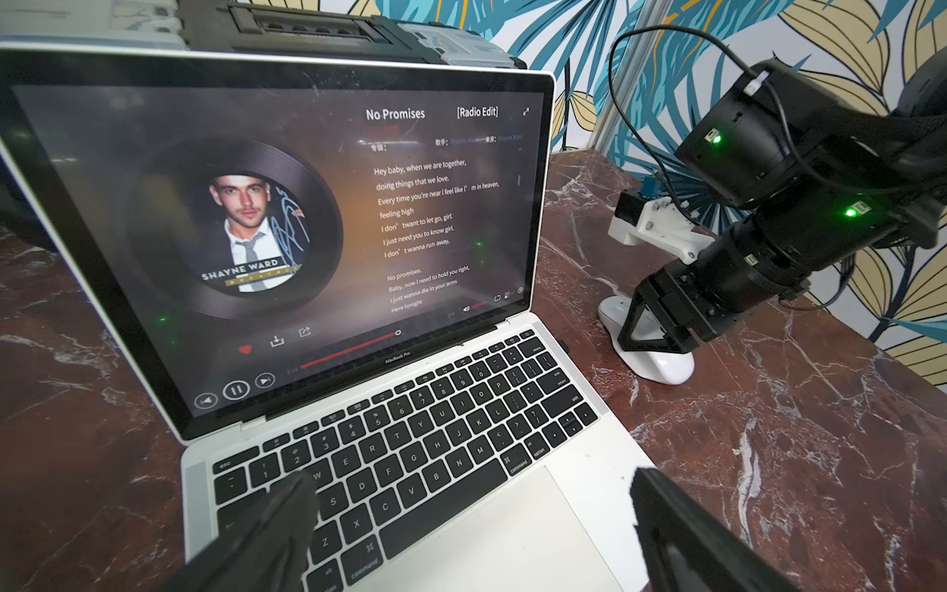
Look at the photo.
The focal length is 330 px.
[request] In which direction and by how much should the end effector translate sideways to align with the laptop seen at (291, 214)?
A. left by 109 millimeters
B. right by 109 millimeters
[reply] A
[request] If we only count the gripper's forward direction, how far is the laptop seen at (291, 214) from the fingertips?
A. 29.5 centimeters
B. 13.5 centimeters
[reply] B
